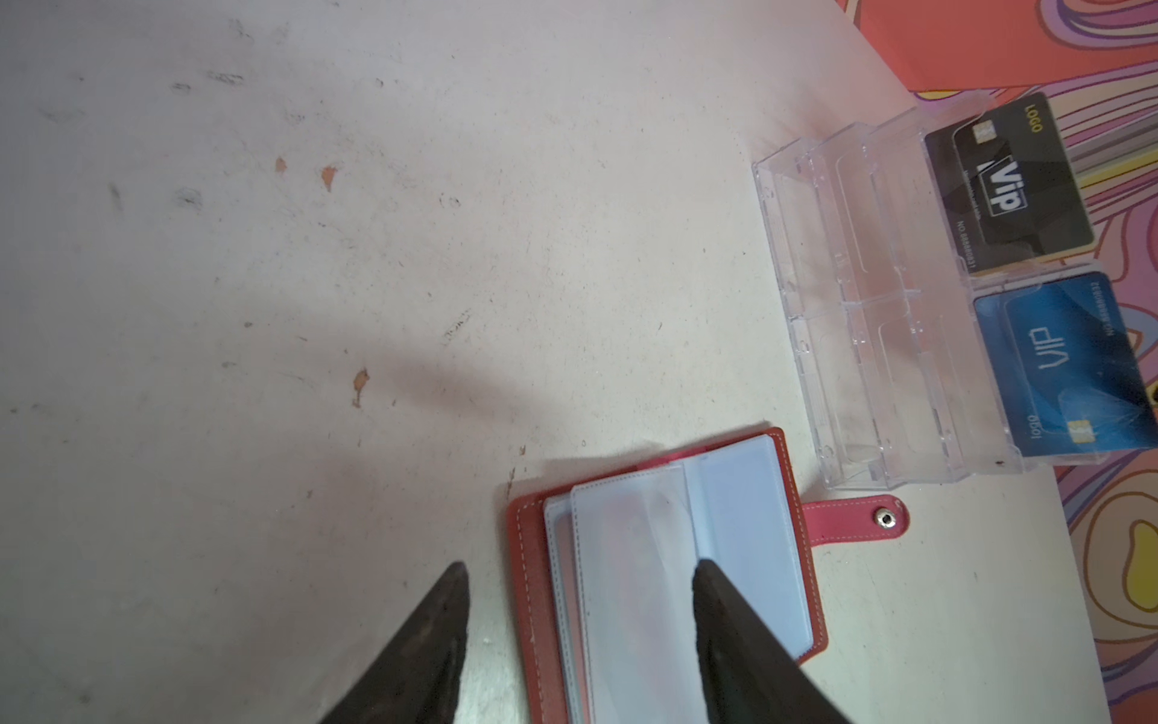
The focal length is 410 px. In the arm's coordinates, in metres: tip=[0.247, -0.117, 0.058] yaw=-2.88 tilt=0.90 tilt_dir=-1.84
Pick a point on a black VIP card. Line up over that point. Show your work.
Black VIP card: at (1003, 172)
Where the gripper would land: (501, 560)
Error right in the image: about 0.249 m
Error up in the image: about 0.180 m
Image right, in the arm's axes = (cos(yaw), sin(yaw)) = (cos(-2.88), sin(-2.88)) = (-0.966, -0.259)
Image up, in the arm's axes = (-sin(yaw), cos(yaw)) = (0.259, -0.966)
Move = error right * image right + error up * image up = 0.249 * (-0.966, -0.259) + 0.180 * (0.259, -0.966) = (-0.194, -0.238) m
Goal = tip + move = (0.247, -0.117) + (-0.194, -0.238) = (0.053, -0.355) m
Length of the move = sqrt((-0.194)^2 + (-0.238)^2) = 0.307 m
Lined up to begin with (within 0.02 m)? 0.307 >= 0.02, so no
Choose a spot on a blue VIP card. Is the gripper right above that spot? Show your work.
Blue VIP card: at (1047, 312)
Where the gripper would land: (501, 560)
Error right in the image: about 0.265 m
Error up in the image: about 0.103 m
Image right, in the arm's axes = (cos(yaw), sin(yaw)) = (cos(-2.88), sin(-2.88)) = (-0.966, -0.259)
Image up, in the arm's axes = (-sin(yaw), cos(yaw)) = (0.259, -0.966)
Move = error right * image right + error up * image up = 0.265 * (-0.966, -0.259) + 0.103 * (0.259, -0.966) = (-0.229, -0.168) m
Goal = tip + move = (0.247, -0.117) + (-0.229, -0.168) = (0.018, -0.285) m
Length of the move = sqrt((-0.229)^2 + (-0.168)^2) = 0.284 m
Lined up (within 0.02 m)? 0.284 >= 0.02, so no
